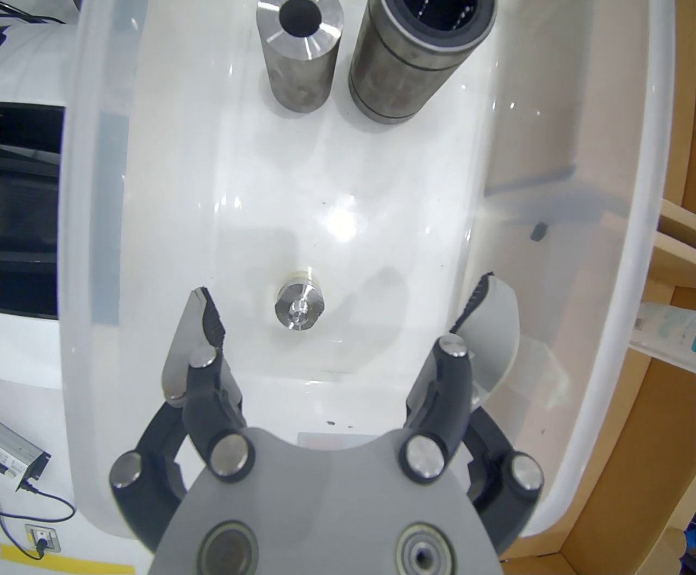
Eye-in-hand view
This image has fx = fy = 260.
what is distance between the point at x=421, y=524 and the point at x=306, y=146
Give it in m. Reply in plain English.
They're about 0.178 m apart.
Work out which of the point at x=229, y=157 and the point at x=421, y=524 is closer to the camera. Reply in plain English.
The point at x=421, y=524 is closer.
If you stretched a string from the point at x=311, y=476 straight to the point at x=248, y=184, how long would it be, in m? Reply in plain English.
That's roughly 0.156 m.
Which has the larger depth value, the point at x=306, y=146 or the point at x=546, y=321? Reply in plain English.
Farther: the point at x=306, y=146
